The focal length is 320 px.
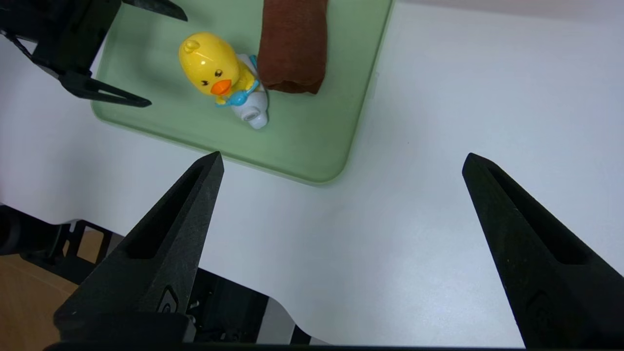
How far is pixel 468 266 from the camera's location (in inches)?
12.65

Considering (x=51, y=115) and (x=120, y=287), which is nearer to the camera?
(x=120, y=287)

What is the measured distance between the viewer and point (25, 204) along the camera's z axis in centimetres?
48.2

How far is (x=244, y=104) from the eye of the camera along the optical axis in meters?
0.348

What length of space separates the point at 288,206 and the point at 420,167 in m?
0.156

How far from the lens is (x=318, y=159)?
368 millimetres

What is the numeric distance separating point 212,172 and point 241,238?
29.4 centimetres

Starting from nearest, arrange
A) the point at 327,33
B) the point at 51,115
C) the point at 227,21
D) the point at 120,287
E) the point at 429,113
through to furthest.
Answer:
the point at 120,287
the point at 429,113
the point at 327,33
the point at 227,21
the point at 51,115

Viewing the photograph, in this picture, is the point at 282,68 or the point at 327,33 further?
the point at 327,33

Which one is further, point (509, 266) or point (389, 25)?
point (389, 25)

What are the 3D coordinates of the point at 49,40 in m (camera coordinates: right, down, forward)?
(-0.239, -0.123, 0.283)

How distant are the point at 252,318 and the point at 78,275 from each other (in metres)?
0.362

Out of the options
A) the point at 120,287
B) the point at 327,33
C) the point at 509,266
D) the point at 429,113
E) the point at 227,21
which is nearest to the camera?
the point at 120,287

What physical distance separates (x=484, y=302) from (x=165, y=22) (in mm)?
525

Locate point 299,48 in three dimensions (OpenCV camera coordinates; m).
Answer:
(-0.015, -0.131, 0.320)

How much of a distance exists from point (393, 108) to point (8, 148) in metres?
0.594

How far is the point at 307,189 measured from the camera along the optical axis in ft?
1.216

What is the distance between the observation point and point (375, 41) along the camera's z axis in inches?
14.25

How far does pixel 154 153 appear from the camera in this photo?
428mm

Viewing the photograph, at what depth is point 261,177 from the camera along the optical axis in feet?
1.266

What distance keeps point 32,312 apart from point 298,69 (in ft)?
5.951

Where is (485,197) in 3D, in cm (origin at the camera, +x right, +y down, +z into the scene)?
(5.5, 0.7, 10.2)

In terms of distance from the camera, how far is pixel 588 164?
30.2 centimetres
